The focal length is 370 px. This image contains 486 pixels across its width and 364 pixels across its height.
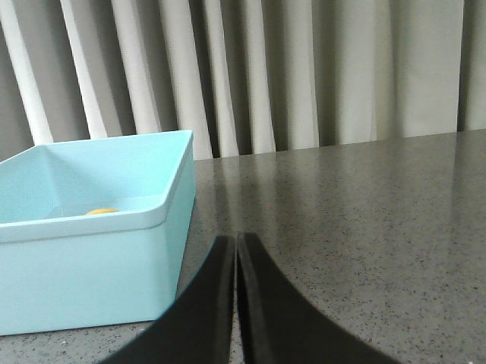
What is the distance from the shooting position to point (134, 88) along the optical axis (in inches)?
29.07

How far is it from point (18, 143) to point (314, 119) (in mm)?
625

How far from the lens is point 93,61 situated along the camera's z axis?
0.718 metres

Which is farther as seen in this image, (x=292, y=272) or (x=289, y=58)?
(x=289, y=58)

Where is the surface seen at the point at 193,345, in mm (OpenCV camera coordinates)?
(-8, 30, 63)

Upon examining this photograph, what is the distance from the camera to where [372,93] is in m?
0.752

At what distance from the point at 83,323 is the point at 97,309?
0.73 inches

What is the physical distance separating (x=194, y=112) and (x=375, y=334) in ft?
1.873

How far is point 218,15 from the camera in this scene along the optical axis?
697 millimetres

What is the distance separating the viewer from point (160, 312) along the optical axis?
302 mm

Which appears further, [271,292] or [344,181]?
[344,181]

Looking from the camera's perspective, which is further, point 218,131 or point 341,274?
point 218,131

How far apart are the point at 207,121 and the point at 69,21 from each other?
31.4 cm

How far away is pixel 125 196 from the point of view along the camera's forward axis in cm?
59.1

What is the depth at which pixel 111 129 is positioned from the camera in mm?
765

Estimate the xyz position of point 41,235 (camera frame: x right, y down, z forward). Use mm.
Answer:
(-147, 51, 272)

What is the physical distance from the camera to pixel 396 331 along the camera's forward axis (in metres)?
0.275

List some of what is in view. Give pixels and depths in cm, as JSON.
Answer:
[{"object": "large shallow light blue box", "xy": [91, 228], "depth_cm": 27.2}]
